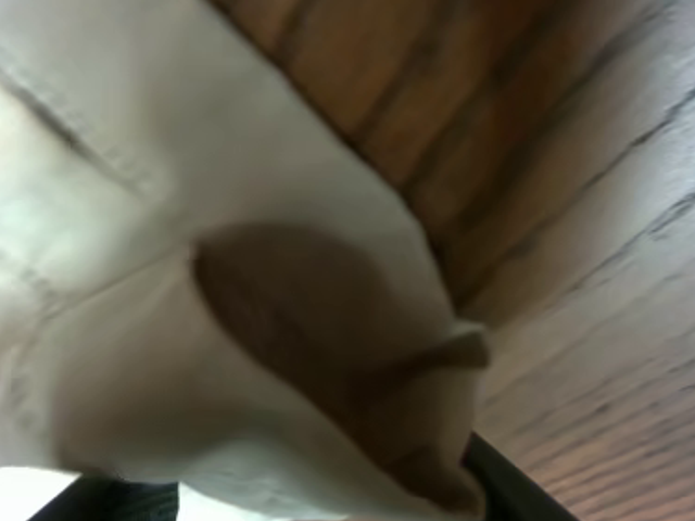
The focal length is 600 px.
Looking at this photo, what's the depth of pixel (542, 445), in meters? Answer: about 0.110m
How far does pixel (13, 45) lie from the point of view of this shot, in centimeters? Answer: about 7.2cm
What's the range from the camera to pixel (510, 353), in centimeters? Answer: about 9.6cm
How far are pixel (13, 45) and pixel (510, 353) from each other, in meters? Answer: about 0.083m
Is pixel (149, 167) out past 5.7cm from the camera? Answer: yes
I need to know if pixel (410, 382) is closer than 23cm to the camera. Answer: yes
